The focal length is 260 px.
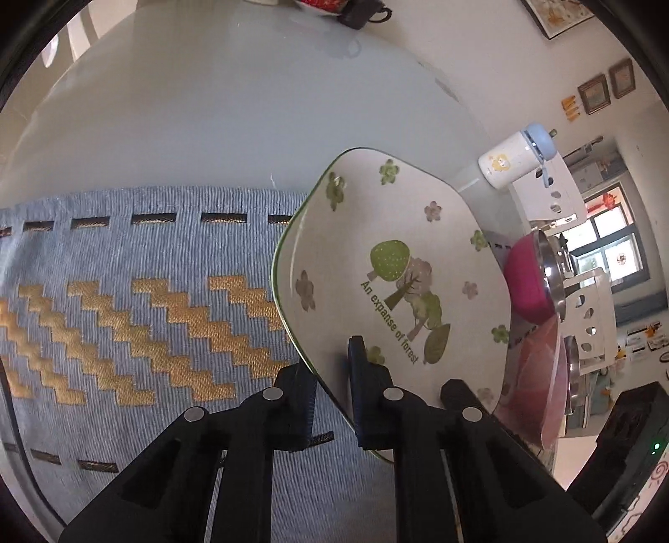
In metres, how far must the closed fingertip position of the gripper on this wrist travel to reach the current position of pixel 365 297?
0.04

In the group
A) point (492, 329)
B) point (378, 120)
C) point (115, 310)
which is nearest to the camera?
point (115, 310)

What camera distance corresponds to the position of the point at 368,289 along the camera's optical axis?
15.4cm

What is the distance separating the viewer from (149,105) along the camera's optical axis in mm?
119

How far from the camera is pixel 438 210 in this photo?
0.19 meters

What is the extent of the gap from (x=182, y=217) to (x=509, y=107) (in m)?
1.15

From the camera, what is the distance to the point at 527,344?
175mm

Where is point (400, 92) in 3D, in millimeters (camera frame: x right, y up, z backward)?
(104, 280, -303)

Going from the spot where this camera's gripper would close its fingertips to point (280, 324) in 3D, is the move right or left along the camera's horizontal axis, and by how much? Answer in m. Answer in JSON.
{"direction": "left", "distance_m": 0.026}

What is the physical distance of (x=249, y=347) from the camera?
0.12 m

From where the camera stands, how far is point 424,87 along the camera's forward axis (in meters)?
0.38

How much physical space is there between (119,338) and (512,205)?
22.54 inches

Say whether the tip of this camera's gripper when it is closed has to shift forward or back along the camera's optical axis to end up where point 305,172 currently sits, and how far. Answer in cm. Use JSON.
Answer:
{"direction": "forward", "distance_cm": 3.4}

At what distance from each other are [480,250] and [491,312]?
0.05 m

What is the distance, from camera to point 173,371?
0.316 feet

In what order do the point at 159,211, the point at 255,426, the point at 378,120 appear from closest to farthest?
the point at 255,426 < the point at 159,211 < the point at 378,120

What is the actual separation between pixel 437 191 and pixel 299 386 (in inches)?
6.92

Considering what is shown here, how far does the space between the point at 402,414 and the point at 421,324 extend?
0.11 metres

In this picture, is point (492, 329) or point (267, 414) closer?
point (267, 414)

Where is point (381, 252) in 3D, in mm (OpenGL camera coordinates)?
(32, 17, -163)

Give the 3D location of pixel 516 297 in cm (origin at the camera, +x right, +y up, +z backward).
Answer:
(21.3, -2.2, -24.1)

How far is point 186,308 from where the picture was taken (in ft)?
0.35

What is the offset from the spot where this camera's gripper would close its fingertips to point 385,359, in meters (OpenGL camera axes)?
(0.032, -0.013, -0.014)

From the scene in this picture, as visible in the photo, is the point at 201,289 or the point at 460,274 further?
the point at 460,274

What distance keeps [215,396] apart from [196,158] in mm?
134

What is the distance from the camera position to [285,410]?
0.239ft

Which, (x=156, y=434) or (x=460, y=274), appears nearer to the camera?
(x=156, y=434)
